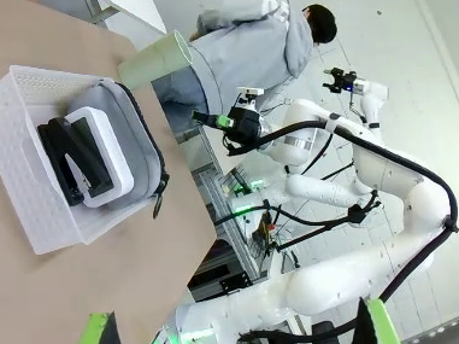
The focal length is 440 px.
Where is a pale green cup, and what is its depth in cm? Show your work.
Pixel: (168, 56)
Edge pixels: (146, 47), (161, 77)
Size in pixels = √((161 - 146)² + (77 - 47)²) = 34 px
Real size ≈ 7.5 cm
Distance from the camera = focal length × real size / size in pixels = 440 × 7.5 / 34 = 97.1 cm
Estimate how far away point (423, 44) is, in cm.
306.6
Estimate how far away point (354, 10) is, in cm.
315.6
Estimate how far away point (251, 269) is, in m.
2.18
